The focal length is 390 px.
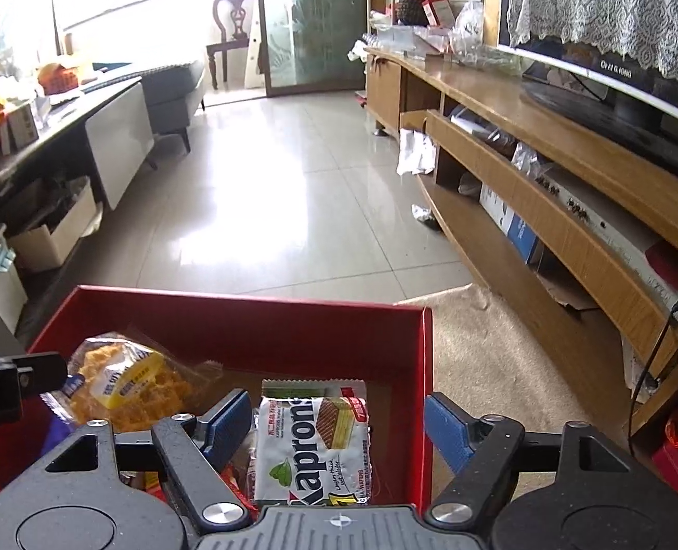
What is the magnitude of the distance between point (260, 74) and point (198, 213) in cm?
196.6

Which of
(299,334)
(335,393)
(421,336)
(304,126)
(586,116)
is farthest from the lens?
(304,126)

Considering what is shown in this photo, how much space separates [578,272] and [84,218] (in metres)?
0.982

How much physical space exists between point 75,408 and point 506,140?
677 millimetres

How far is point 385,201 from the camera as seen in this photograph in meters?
1.086

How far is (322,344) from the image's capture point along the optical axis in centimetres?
25.5

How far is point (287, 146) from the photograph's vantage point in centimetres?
150.7

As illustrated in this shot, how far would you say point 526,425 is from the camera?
0.233m

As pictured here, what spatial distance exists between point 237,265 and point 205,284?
0.300ft

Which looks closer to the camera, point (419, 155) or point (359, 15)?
point (419, 155)

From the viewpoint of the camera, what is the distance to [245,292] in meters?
0.790

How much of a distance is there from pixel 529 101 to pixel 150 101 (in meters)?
1.349

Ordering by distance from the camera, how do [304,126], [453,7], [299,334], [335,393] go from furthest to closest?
[304,126] → [453,7] → [299,334] → [335,393]

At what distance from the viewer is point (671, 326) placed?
0.254 m

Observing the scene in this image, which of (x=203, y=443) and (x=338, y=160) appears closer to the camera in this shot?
(x=203, y=443)

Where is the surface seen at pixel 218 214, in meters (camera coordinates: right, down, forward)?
(-0.343, -0.175, 1.062)

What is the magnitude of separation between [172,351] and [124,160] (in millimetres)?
1001

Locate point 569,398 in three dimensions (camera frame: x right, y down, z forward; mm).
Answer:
(175, 90, 246)

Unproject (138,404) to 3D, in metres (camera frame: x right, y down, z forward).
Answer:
(-0.122, 0.076, 0.202)

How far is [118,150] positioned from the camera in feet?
3.215

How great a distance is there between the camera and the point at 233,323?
0.259 m

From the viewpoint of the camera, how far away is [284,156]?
140.5 centimetres

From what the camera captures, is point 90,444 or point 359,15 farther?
point 359,15
